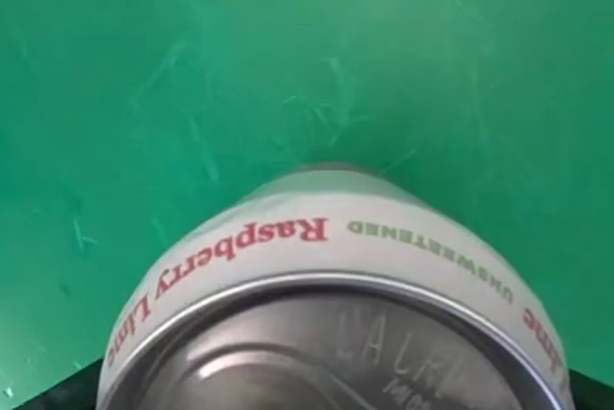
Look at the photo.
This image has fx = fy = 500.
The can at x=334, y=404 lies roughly 4 cm from the fingertips.
